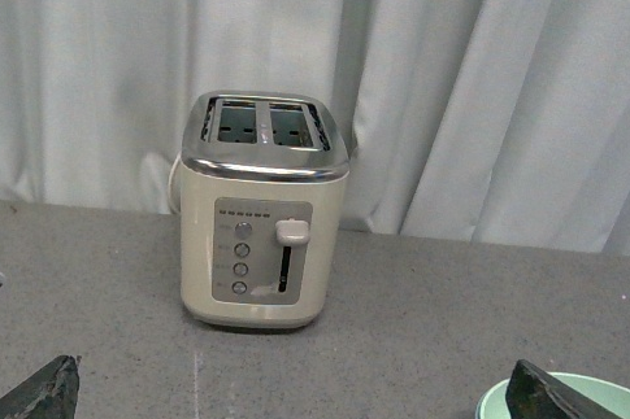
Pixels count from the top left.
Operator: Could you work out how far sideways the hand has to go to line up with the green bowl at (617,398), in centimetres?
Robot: 28.2 right
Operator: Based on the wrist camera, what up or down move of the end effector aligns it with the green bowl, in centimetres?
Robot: 21.1 down
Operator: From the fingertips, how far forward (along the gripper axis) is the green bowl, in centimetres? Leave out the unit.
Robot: 21.8
